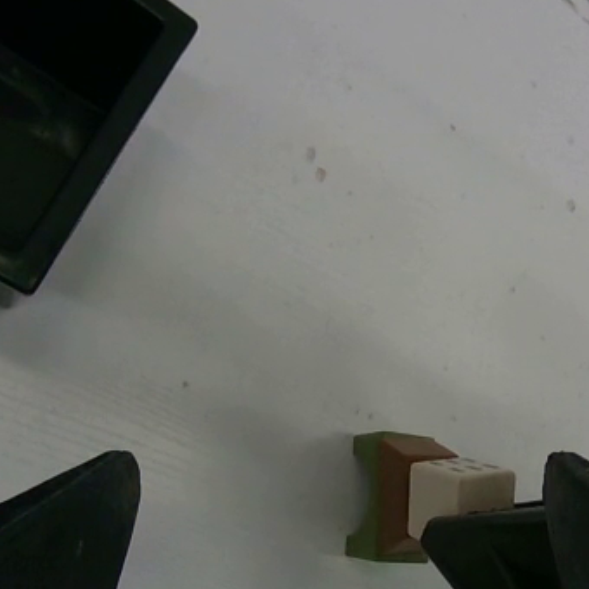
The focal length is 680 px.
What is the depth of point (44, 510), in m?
0.108
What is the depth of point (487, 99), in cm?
41.7
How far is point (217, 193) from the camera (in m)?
0.321
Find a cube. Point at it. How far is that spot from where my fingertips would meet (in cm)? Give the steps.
Where the fingertips would meet: at (333, 500), depth ≈ 14.8 cm
Cube: at (454, 485), depth ≈ 25.4 cm
Forward = object depth − fingertip depth = 25.4 − 14.8 = 10.6 cm
Right of the fingertips ≈ 3.9 cm
Down from the fingertips ≈ 1.2 cm
Total distance = √(forward² + right² + down²) = √(10.6² + 3.9² + 1.2²) = 11.4 cm
